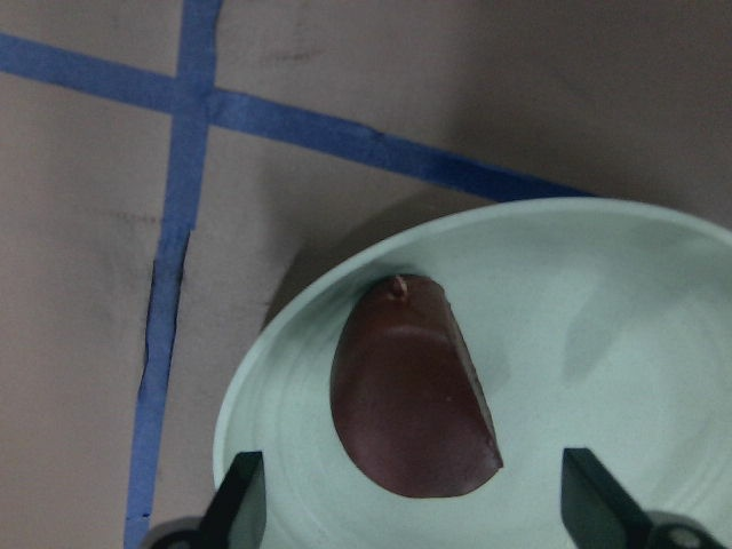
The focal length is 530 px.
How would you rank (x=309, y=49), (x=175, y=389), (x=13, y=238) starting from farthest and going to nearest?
(x=175, y=389), (x=13, y=238), (x=309, y=49)

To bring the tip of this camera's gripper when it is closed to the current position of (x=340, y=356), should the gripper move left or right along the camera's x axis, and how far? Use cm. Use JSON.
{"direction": "left", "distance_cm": 2.0}

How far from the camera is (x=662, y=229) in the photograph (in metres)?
0.136

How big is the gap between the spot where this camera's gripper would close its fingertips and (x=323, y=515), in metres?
0.066

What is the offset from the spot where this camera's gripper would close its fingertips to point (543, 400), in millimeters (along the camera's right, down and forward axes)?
(49, -14, 25)

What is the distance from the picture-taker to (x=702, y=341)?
0.171m

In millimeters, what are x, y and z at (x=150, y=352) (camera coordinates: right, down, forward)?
(-76, 27, 182)

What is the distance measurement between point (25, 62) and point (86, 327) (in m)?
0.083

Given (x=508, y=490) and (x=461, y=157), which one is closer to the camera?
(x=461, y=157)

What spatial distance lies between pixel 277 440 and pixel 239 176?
0.305 ft

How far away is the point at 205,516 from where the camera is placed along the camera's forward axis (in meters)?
0.113

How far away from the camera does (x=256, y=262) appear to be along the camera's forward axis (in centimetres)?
16.5

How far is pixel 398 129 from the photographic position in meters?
0.147

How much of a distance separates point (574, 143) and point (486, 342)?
0.221 feet

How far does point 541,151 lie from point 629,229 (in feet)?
0.104

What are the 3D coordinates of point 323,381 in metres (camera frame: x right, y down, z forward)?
(-0.016, 0.037, 0.181)

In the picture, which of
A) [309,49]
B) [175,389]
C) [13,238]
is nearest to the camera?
[309,49]

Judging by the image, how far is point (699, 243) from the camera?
13.8 cm

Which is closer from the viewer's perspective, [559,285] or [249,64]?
[249,64]

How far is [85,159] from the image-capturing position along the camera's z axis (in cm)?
15.2

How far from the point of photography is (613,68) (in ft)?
0.457

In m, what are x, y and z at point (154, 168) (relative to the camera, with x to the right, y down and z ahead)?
(-0.063, -0.030, 0.153)

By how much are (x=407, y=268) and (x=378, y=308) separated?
1.9 cm

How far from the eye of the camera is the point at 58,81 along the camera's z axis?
0.143 meters

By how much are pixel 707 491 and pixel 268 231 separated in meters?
0.186

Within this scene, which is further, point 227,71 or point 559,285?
point 559,285

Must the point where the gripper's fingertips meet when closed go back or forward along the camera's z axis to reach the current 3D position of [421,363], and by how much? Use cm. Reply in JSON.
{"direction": "back", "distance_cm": 2.4}
